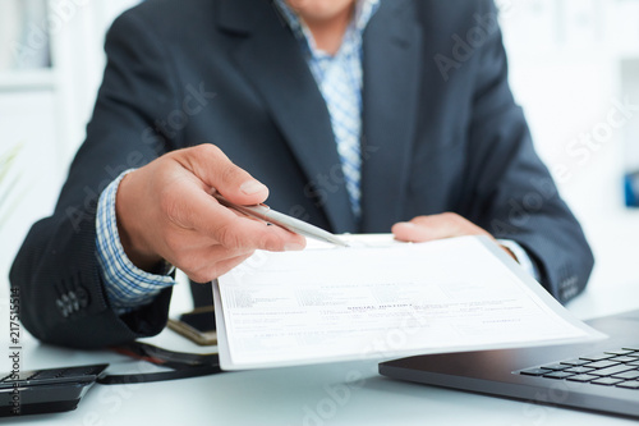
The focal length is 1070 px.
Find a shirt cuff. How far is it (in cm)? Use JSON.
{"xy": [119, 264], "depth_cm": 85.8}
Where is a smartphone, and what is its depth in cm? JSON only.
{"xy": [197, 325], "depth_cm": 95.3}
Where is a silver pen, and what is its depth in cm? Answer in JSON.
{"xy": [283, 220], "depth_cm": 72.4}
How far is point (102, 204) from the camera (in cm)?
85.9
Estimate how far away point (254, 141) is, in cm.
114.7
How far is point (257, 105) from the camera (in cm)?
114.3
